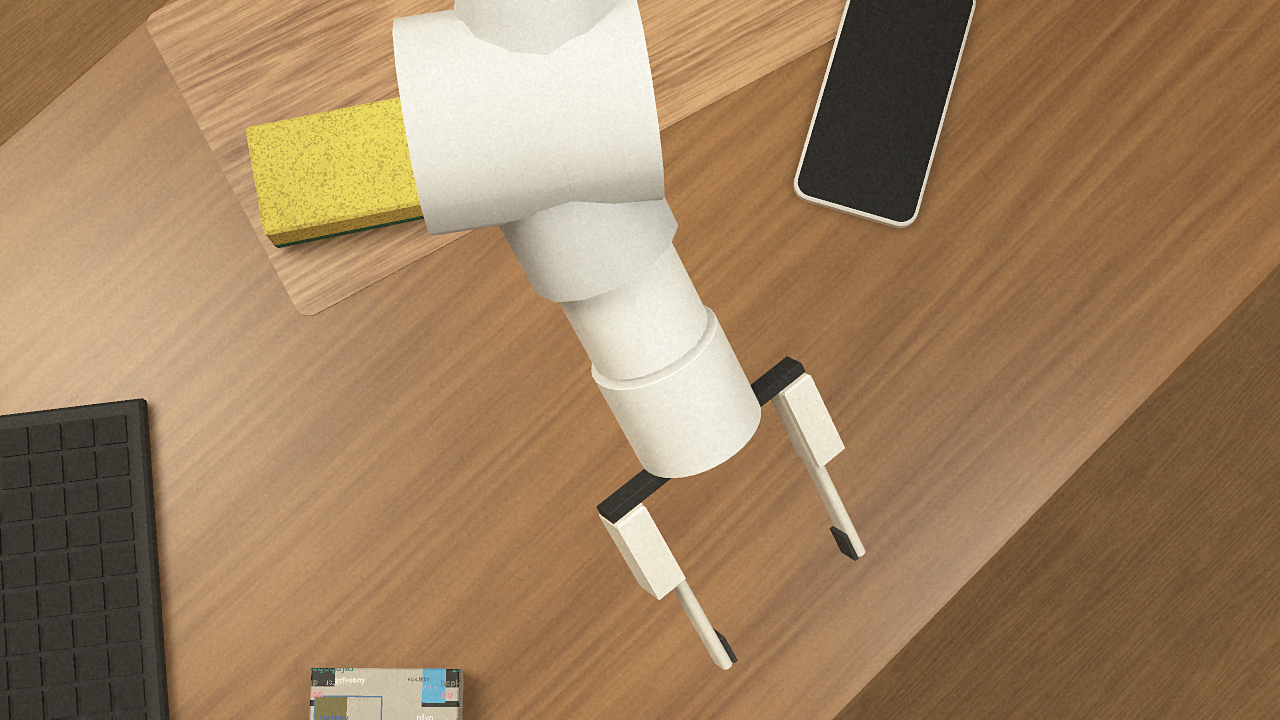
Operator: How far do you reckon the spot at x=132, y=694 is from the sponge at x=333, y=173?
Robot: 32.0 cm
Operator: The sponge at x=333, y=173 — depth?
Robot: 99.7 cm
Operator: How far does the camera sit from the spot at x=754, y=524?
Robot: 99.3 cm
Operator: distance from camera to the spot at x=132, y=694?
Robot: 95.5 cm
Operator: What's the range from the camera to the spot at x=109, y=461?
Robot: 98.0 cm
